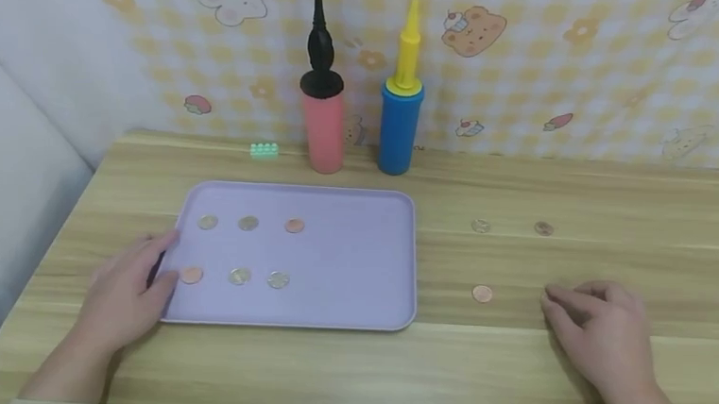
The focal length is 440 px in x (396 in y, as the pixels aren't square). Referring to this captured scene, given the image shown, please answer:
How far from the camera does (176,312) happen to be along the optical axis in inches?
19.77

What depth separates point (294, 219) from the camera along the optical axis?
0.588 meters

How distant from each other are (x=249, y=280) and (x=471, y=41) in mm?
396

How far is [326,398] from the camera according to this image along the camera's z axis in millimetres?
448

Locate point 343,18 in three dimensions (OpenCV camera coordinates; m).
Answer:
(-0.016, -0.222, 0.486)

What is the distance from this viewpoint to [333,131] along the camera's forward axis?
58.6 centimetres

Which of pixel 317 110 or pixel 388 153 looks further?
pixel 388 153

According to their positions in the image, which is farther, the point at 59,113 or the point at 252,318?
the point at 59,113

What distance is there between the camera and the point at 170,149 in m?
0.657

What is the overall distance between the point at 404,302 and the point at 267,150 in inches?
12.76

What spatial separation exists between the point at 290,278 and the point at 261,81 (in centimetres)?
28.7

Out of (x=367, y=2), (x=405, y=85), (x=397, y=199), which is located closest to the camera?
(x=367, y=2)

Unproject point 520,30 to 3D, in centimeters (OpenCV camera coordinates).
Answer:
(17.3, -20.4, 46.4)

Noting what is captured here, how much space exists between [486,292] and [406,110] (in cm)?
26.8

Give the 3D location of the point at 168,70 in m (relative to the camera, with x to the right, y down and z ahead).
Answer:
(-0.251, -0.192, 0.600)

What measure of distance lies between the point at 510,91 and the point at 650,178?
12.31 inches

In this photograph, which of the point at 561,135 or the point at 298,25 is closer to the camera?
the point at 298,25

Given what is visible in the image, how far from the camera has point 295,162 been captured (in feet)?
2.163

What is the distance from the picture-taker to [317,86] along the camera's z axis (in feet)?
1.725

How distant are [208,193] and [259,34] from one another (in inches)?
9.49

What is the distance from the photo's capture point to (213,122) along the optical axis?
2.189 ft

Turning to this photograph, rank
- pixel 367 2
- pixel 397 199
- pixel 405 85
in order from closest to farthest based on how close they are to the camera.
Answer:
pixel 367 2, pixel 405 85, pixel 397 199

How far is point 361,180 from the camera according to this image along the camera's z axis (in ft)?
2.128
